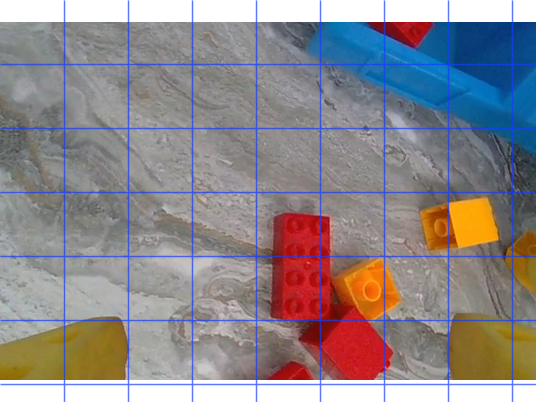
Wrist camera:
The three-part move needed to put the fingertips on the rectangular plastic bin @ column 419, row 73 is 3.6 inches to the right, 0.5 inches up and 8.8 inches forward.
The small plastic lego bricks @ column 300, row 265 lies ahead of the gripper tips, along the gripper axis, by 5.6 inches.
